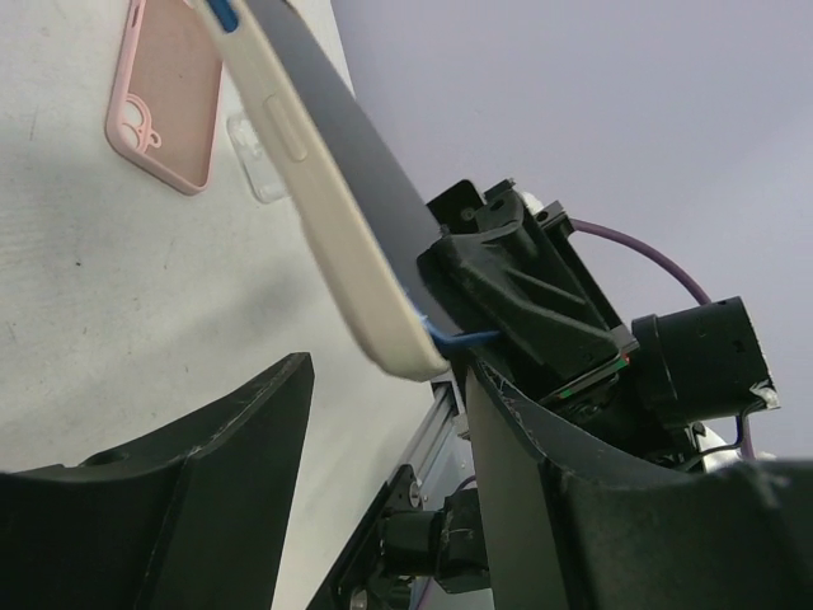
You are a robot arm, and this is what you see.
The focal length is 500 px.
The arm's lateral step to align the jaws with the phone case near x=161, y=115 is 16.3 cm to the left.
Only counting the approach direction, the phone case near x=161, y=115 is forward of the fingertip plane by 23.2 cm.
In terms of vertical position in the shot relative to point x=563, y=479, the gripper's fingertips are further up.
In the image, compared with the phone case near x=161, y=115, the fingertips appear lower.
